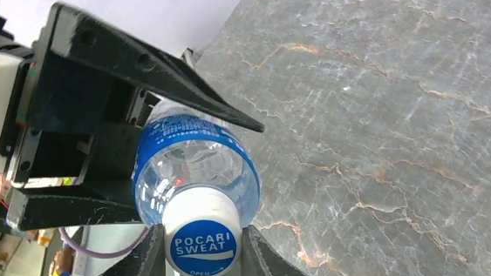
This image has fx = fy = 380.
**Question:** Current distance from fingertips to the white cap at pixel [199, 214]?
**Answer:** 1.5 centimeters.

